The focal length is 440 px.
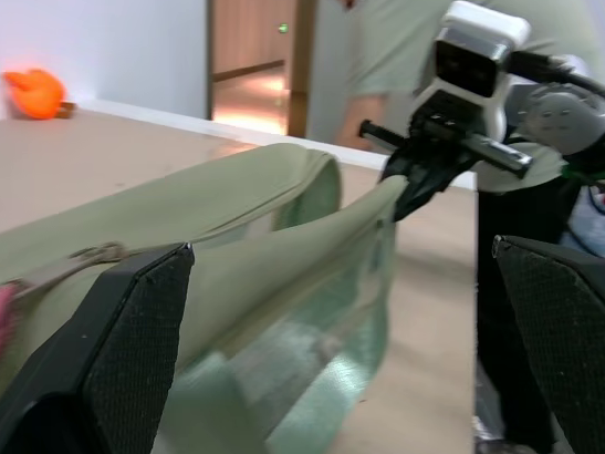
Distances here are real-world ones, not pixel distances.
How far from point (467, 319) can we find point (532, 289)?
29.2 cm

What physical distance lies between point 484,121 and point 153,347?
0.28 metres

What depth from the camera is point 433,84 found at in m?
0.30

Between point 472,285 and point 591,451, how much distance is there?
0.36 metres

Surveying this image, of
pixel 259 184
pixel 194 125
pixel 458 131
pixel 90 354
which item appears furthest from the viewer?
pixel 194 125

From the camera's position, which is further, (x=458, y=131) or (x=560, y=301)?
(x=458, y=131)

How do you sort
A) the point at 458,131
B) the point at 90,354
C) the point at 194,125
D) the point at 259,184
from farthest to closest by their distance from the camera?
1. the point at 194,125
2. the point at 458,131
3. the point at 259,184
4. the point at 90,354

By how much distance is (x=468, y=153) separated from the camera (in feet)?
0.98

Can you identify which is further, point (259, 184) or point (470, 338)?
point (470, 338)

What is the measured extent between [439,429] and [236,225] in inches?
6.94

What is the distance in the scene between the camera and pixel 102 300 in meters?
0.07

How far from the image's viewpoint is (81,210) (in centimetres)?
17.3

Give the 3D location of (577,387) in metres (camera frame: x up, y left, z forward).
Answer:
(-0.027, -0.046, 0.071)

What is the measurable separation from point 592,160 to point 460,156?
10.8 centimetres

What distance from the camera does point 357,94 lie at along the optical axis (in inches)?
33.72

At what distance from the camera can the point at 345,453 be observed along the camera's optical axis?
9.19 inches

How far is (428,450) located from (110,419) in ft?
0.74

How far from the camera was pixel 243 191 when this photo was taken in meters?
0.21

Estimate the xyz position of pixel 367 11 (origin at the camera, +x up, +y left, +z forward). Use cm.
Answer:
(41.4, -12.6, 83.2)

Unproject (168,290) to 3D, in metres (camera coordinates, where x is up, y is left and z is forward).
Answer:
(-0.013, 0.027, 0.088)

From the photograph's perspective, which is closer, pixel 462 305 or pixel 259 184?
pixel 259 184

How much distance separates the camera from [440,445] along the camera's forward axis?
0.800 feet

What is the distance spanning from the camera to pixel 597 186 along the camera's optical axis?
13.57 inches
